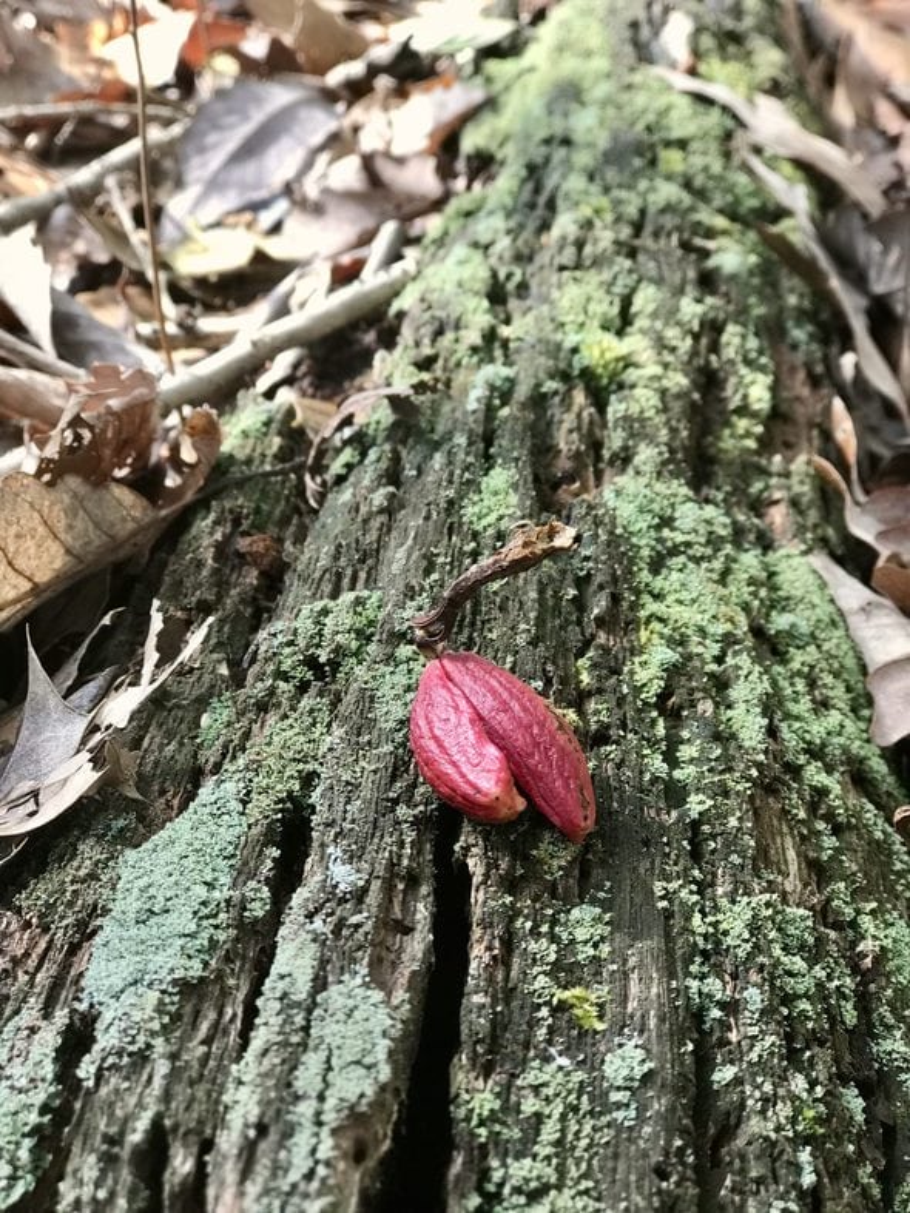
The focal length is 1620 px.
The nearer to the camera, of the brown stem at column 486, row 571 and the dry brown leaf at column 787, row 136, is the brown stem.
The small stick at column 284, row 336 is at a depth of 35.0 centimeters.
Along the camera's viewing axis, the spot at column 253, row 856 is 24.5 centimeters out.
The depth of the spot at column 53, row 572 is 28.6 centimeters.
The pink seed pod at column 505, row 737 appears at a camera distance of 24.8 centimeters.
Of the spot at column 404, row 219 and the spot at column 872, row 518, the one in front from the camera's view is the spot at column 872, row 518.
